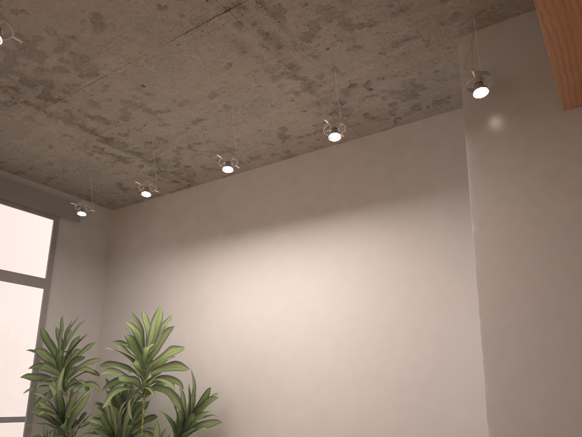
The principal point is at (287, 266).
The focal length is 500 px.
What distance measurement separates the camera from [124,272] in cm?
518

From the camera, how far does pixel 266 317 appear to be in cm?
401

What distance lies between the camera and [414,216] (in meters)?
3.47

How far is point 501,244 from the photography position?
2408 mm

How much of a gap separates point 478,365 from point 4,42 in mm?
3357

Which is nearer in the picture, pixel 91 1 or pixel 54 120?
pixel 91 1

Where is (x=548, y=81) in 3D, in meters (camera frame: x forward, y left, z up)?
(2.45, -1.27, 0.91)

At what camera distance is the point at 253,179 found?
4415mm

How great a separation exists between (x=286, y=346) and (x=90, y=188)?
2.61m

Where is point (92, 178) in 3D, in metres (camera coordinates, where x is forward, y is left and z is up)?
(4.71, 1.83, 0.83)

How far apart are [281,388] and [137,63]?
243cm

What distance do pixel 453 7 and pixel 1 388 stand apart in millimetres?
4444

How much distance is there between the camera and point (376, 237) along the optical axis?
11.8ft

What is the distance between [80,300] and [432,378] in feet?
11.7

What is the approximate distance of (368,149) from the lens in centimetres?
380

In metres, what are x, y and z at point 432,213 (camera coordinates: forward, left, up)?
(3.40, -0.98, 0.37)

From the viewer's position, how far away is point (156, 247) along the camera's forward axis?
196 inches

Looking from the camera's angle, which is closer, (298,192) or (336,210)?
(336,210)

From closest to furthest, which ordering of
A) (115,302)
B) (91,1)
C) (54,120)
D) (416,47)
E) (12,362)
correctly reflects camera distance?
(91,1) < (416,47) < (54,120) < (12,362) < (115,302)

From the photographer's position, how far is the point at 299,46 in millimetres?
2869

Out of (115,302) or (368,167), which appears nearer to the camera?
(368,167)

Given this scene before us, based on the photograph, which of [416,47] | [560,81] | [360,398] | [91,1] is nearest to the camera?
[560,81]

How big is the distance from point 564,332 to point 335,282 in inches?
69.5
